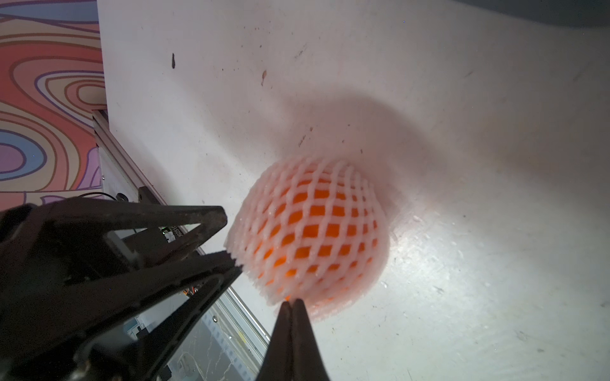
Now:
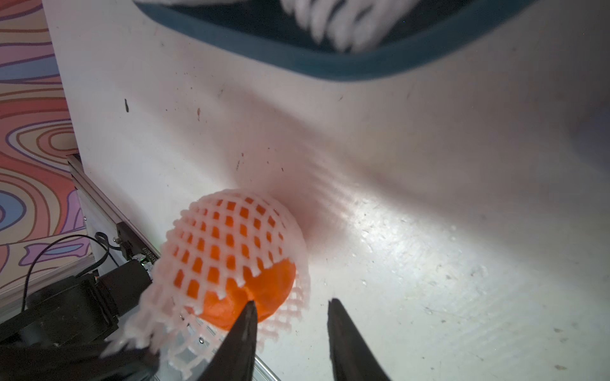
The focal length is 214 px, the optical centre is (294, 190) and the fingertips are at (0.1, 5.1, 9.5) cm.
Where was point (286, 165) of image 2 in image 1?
[367, 147]
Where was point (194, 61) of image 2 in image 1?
[272, 14]
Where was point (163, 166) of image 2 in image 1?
[205, 133]
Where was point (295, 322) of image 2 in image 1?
[334, 319]
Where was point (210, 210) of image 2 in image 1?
[294, 177]
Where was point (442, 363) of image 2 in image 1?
out of view
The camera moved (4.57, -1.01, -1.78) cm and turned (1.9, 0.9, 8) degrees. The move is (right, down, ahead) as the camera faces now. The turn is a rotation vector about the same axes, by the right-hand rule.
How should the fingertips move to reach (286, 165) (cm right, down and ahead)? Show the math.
Same point in image 1: (367, 147)
Lens distortion: small
With the camera's turn undone = (367, 147) rotated by (-1.9, -0.9, -8) degrees = (357, 145)
Parallax in x = 357 - 286 = 71 px
Pixels from centre = 357 - 294 = 63 px
Depth = (focal length * move right - pixels from centre * move ahead) / parallax = (214 * 4.57 - 63 * (-1.78)) / 71 = (977.98 - (-112.14)) / 71 = 1090.12 / 71 = 15.4 cm
Right of the camera = (x - centre x) * depth / focal length = (286 - 294) * 15.4 / 214 = -0.6 cm
Down from the camera = (y - centre y) * depth / focal length = (165 - 190) * 15.4 / 214 = -1.8 cm
Offset = (right, down, depth) - fingertips = (-0.6, -1.8, 15.4) - (0.1, 5.1, 9.5) = (-0.7, -6.9, 5.9) cm
Would the fingertips close on that exact spot? no
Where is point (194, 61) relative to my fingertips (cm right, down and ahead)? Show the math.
Same point in image 1: (272, 14)
Lens distortion: small
With the camera's turn undone = (272, 14) rotated by (-1.9, -0.9, -8) degrees = (246, 30)
Parallax in x = 246 - 194 = 52 px
Pixels from centre = 246 - 294 = -48 px
Depth = (focal length * move right - pixels from centre * move ahead) / parallax = (214 * 4.57 - (-48) * (-1.78)) / 52 = (977.98 - 85.44) / 52 = 892.54 / 52 = 17.2 cm
Right of the camera: about -8.0 cm
Down from the camera: about -9.7 cm
Offset = (right, down, depth) - fingertips = (-8.0, -9.7, 17.2) - (0.1, 5.1, 9.5) = (-8.1, -14.8, 7.7) cm
Would the fingertips close on that exact spot? no
